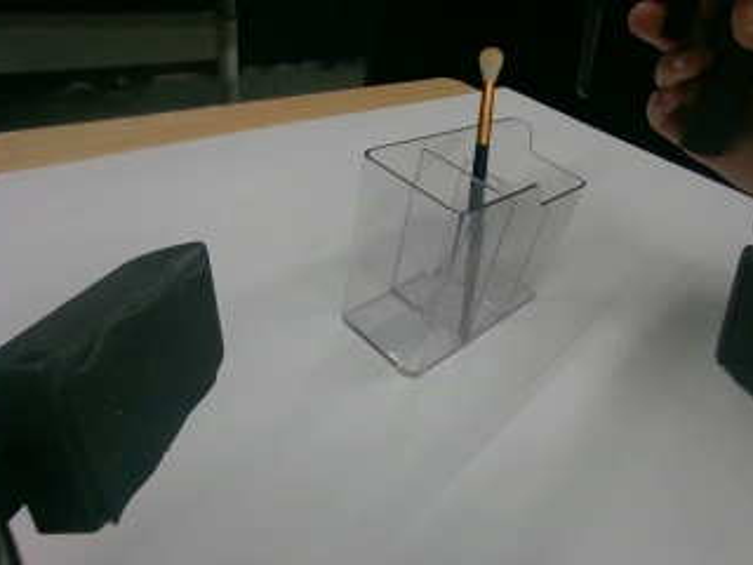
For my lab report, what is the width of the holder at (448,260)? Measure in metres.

Roughly 0.157 metres.

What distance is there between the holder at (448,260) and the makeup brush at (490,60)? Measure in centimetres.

Roughly 12.9 centimetres.

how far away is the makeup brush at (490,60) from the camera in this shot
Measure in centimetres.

Roughly 27.9 centimetres.

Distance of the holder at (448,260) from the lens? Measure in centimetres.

Roughly 22.1 centimetres.

